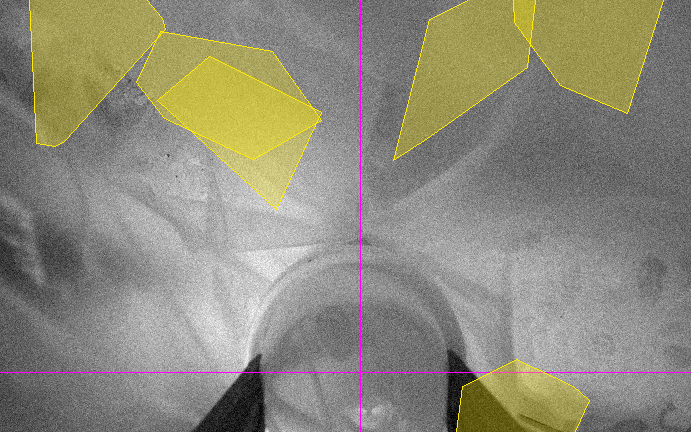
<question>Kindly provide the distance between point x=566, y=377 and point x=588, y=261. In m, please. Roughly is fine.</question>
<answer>0.13 m</answer>
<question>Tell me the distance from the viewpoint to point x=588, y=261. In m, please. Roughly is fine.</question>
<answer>0.25 m</answer>
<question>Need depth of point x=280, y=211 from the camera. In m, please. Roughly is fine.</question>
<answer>0.26 m</answer>
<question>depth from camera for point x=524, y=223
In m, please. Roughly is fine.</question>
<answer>0.25 m</answer>
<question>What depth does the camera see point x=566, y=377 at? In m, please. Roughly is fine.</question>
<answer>0.27 m</answer>
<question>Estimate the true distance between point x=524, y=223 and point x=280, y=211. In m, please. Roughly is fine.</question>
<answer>0.26 m</answer>
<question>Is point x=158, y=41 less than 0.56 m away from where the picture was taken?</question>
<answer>yes</answer>
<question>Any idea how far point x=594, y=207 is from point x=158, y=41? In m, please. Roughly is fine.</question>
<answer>0.47 m</answer>
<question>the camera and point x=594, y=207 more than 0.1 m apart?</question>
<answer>yes</answer>
